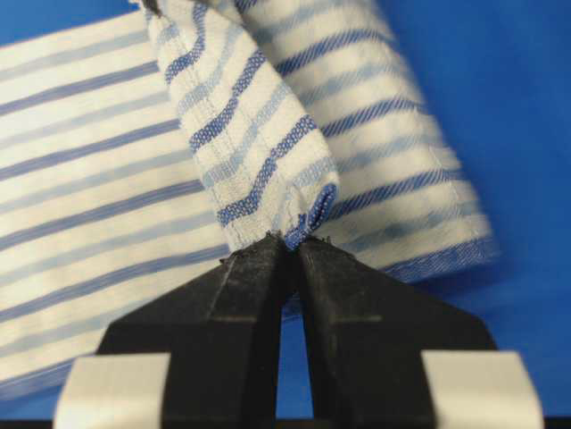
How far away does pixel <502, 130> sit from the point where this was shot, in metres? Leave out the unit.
0.224
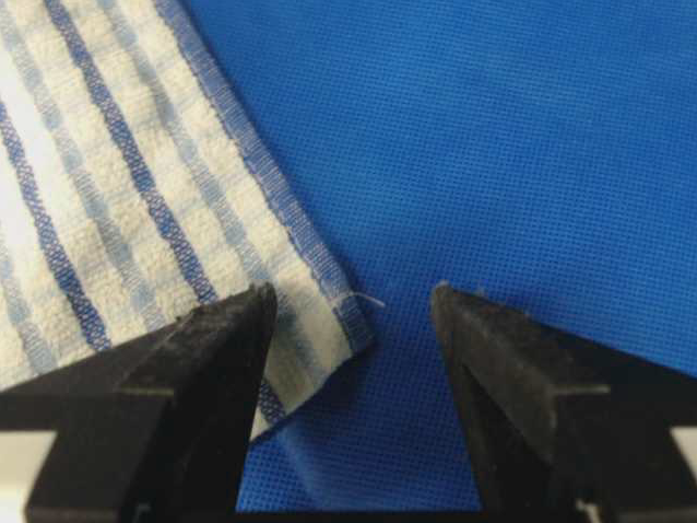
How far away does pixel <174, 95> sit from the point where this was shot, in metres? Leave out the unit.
0.189
